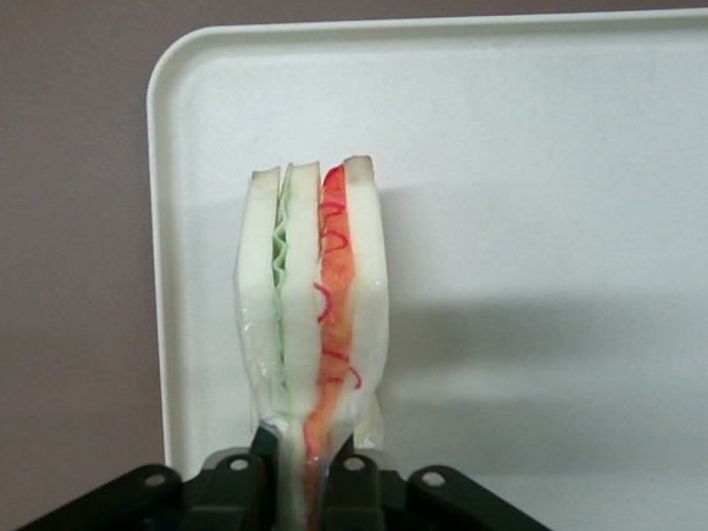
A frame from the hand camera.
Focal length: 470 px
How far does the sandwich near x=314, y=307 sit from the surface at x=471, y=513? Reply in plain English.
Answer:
Around 6.2 centimeters.
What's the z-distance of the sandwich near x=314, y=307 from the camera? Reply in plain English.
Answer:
Approximately 12.8 centimeters.
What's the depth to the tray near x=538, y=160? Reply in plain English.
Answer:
It's about 22.1 centimeters away.
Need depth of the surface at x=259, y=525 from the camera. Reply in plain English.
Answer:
10.8 centimeters from the camera.
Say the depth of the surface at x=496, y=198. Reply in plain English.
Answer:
Approximately 22.3 centimeters.
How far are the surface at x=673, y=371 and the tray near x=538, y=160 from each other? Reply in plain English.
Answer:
Close to 11.9 centimeters.
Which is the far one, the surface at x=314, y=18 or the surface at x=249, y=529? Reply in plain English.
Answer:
The surface at x=314, y=18, it's more distant.
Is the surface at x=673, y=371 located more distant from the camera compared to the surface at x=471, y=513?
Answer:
Yep
